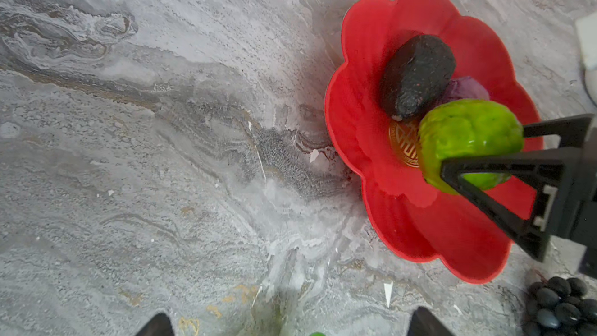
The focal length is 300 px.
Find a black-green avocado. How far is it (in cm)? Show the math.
Position in the image: (416, 74)
Opposite edges: (385, 112), (444, 42)
Span in the image = sqrt((444 - 385)^2 + (112 - 42)^2) = 92 px
Real span: about 7.8 cm
Depth = focal length * real span / span in the image = 300 * 7.8 / 92 = 25.4 cm
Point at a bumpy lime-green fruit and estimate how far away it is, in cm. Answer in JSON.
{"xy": [471, 142], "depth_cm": 20.9}
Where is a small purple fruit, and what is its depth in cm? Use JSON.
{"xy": [468, 90], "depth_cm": 28.0}
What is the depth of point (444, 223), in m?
0.289
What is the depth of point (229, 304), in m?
0.218
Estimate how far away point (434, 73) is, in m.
0.267
